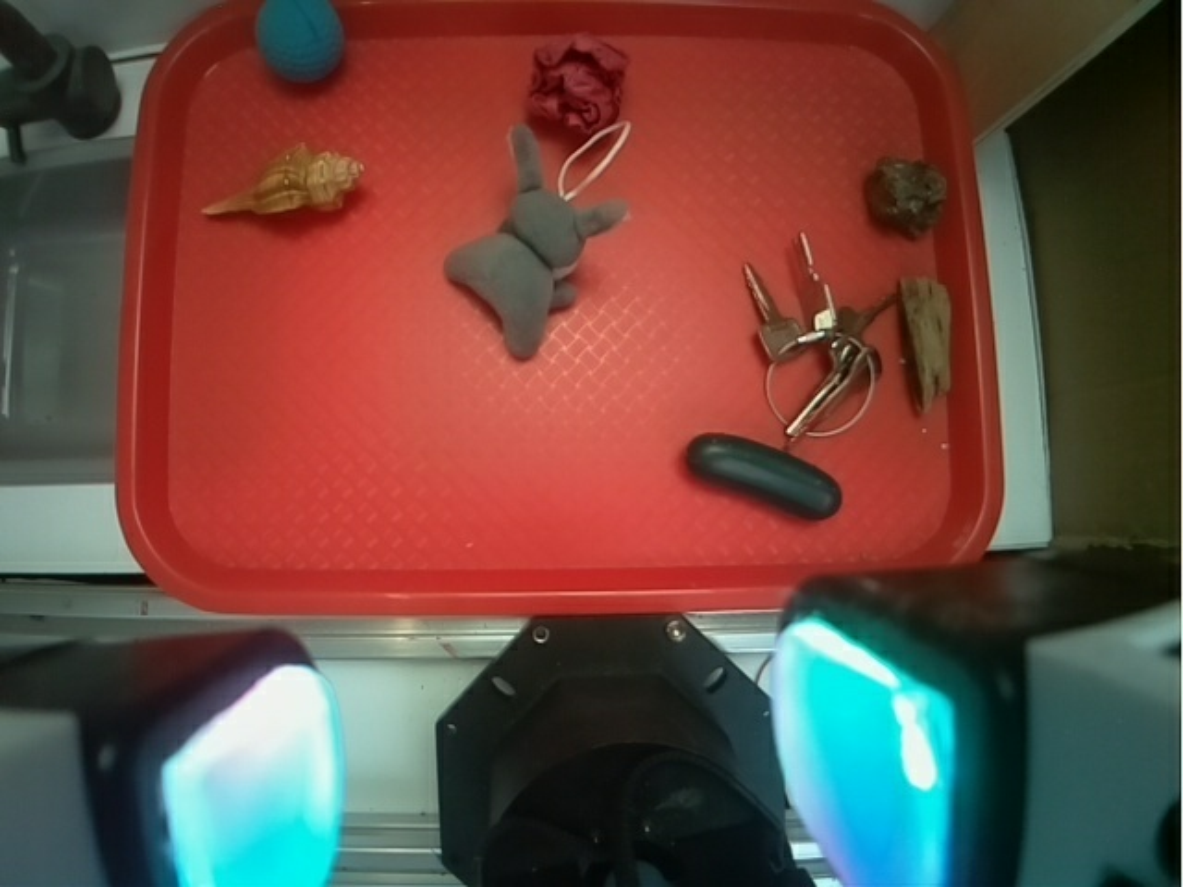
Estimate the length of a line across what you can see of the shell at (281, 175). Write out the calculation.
Physical size ≈ 2.6 cm
Endpoints: (280, 155), (284, 211)
Apparent size = sqrt((284 - 280)^2 + (211 - 155)^2) = 56 px
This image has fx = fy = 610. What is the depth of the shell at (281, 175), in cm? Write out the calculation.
Depth = focal length * physical size / apparent size = 610 * 2.6 / 56 = 28.3 cm
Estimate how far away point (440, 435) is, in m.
0.29
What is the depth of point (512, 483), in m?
0.28
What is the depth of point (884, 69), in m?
0.30
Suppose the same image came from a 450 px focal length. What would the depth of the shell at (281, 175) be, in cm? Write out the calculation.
Depth = focal length * physical size / apparent size = 450 * 2.6 / 56 = 20.9 cm
